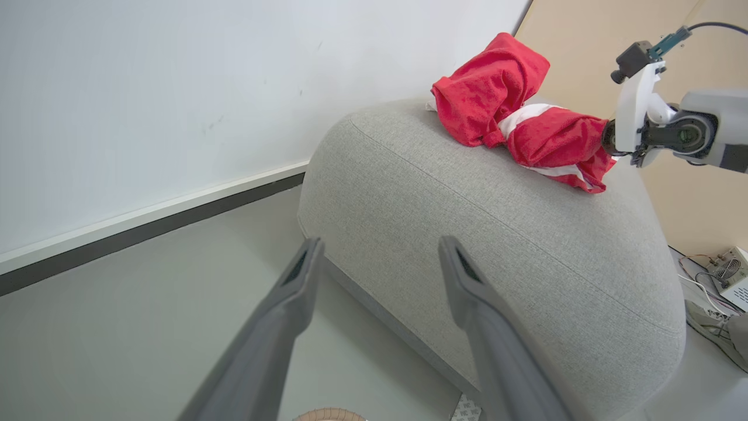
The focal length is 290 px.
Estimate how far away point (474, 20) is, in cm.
101.5
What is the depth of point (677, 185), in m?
1.023
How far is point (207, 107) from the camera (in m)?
0.475
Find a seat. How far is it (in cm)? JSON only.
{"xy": [497, 234], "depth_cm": 33.4}
